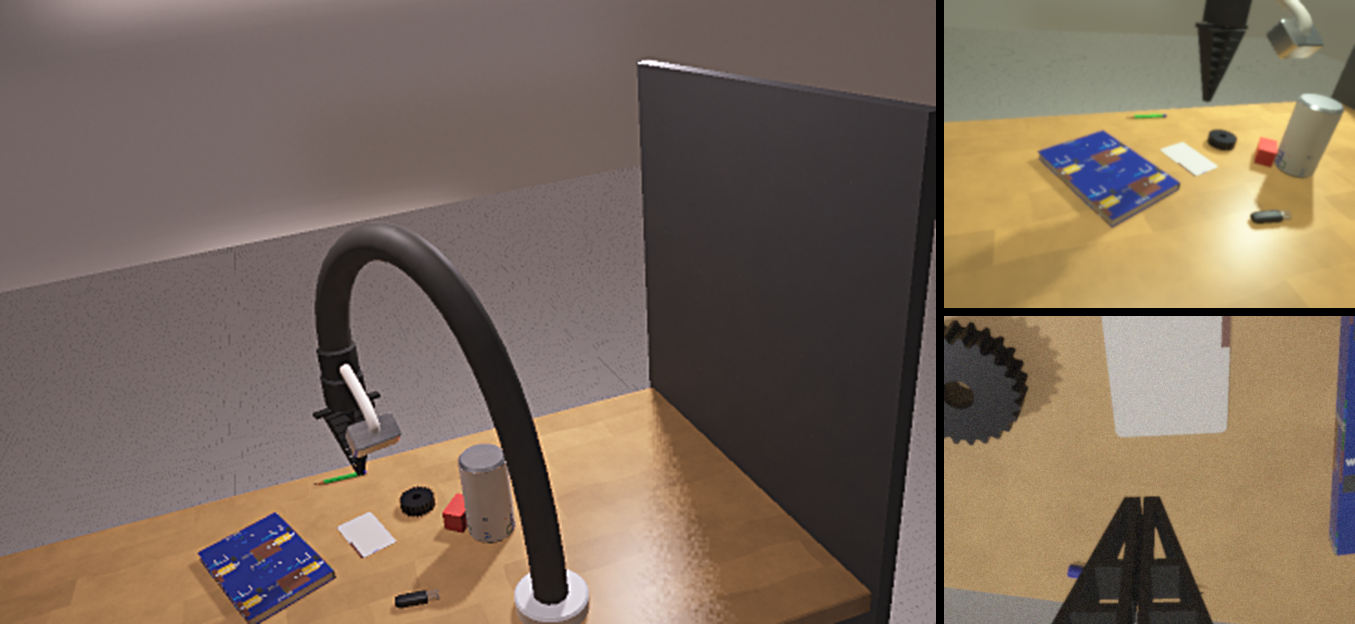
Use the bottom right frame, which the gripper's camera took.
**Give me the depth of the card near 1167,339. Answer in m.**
Roughly 0.220m

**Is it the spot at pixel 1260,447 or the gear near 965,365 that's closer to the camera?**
The gear near 965,365

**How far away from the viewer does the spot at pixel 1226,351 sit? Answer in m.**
Roughly 0.223m

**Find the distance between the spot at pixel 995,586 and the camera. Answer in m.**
Roughly 0.324m

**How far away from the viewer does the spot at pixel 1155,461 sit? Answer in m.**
Roughly 0.263m

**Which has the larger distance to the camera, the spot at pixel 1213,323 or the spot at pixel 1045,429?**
The spot at pixel 1045,429

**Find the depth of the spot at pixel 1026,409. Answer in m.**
Roughly 0.244m

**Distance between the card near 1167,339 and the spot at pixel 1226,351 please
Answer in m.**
Roughly 0.027m

